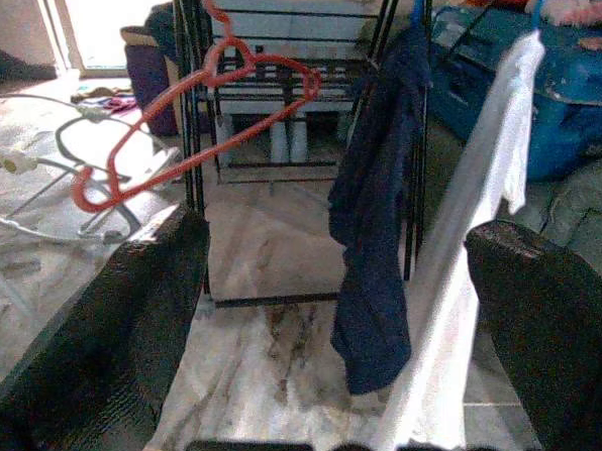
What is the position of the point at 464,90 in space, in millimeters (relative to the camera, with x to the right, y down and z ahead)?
(406, -337, 1006)

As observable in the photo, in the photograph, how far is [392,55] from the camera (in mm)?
429

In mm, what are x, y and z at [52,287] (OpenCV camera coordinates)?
(-679, 168, 1122)

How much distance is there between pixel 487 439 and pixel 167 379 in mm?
970

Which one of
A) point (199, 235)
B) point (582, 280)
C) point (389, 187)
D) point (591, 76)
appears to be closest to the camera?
point (582, 280)

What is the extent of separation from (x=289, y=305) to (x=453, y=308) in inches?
27.28

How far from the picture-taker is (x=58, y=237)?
1276 mm

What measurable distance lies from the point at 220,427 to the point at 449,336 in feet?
1.855

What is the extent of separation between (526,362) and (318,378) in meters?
0.924

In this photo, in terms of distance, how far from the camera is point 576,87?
2.370 ft

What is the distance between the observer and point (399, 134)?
408 millimetres

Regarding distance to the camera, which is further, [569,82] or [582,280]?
[569,82]

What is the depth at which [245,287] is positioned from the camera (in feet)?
3.831

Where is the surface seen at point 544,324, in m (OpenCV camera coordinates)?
(0.045, 0.018, 0.074)

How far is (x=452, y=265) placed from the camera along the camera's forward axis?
46.7 cm

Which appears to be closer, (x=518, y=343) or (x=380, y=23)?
(x=518, y=343)

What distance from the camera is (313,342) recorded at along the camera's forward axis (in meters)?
1.029

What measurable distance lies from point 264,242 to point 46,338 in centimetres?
127.1

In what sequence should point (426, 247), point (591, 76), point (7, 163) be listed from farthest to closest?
point (7, 163), point (591, 76), point (426, 247)

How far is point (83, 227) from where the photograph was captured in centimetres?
132.0

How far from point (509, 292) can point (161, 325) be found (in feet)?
0.227

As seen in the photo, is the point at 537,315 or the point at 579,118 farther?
the point at 579,118

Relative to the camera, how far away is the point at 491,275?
92 mm
